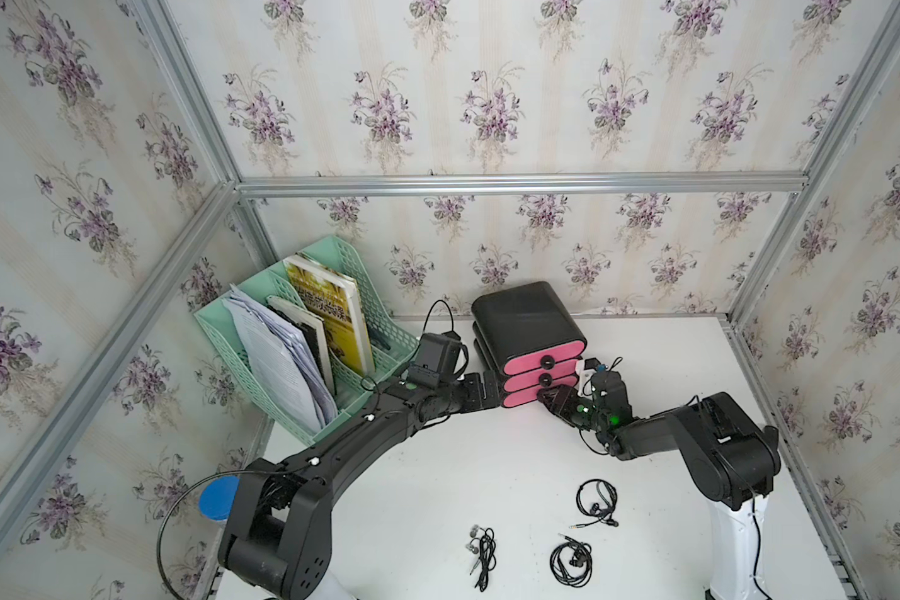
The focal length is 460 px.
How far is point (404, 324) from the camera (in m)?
1.270
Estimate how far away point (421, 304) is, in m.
1.235
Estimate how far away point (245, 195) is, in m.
0.959
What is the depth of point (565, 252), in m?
1.132
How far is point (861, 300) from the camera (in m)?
0.861
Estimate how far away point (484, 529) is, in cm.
86.8
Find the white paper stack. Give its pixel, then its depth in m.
(272, 347), 0.851 m
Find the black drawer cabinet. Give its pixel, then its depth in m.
(510, 321), 0.998 m
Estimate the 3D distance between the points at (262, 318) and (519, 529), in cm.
61.3
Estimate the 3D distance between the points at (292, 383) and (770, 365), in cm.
109.8
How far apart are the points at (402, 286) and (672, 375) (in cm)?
71.5
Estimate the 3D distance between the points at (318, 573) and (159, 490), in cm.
49.4
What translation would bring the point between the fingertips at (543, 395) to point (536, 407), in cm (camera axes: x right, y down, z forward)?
-1.3, 2.7, 1.2
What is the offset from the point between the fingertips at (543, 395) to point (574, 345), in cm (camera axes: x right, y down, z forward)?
5.9, -10.9, -7.7
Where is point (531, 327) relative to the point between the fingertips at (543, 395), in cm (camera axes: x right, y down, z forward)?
-2.8, -15.1, -3.9
